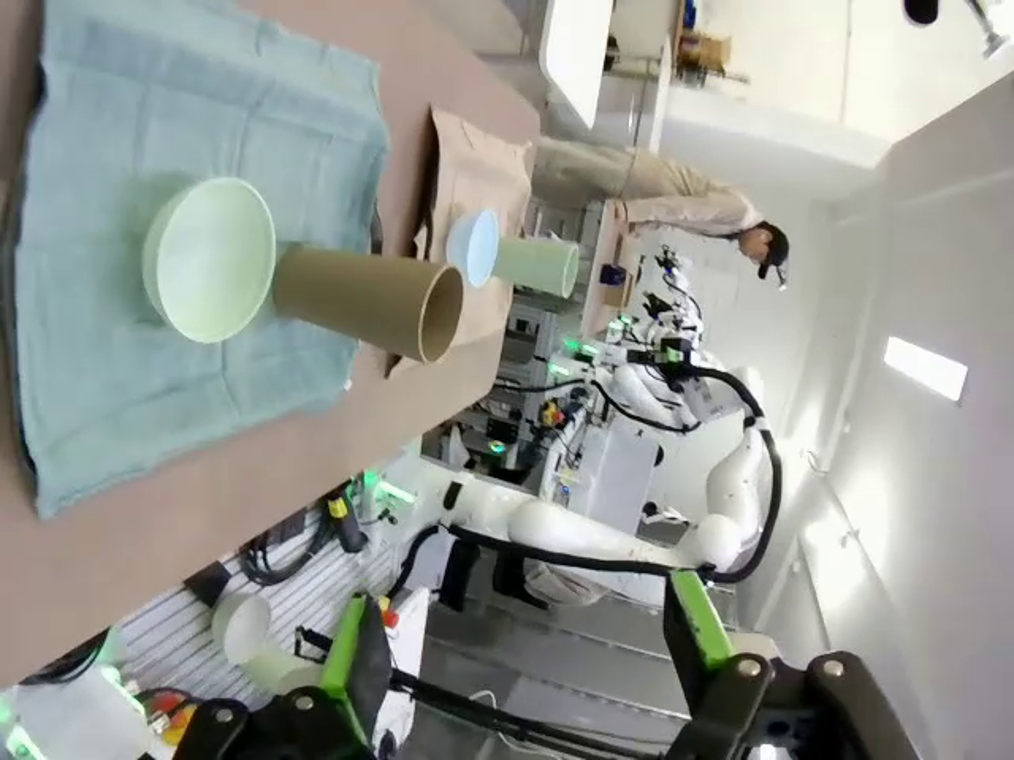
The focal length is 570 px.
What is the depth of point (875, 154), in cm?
365.4
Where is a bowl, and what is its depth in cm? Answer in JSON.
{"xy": [209, 244], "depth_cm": 40.4}
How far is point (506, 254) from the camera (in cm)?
89.2
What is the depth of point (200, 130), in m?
0.369
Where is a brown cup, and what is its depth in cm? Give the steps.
Position in the image: (400, 304)
Endpoints: (360, 338), (374, 255)
Size in pixels = √((374 - 360)² + (338 - 255)²) = 84 px
Physical size ≈ 7.0 cm
Depth = focal length × physical size / size in pixels = 570 × 7.0 / 84 = 47.5 cm
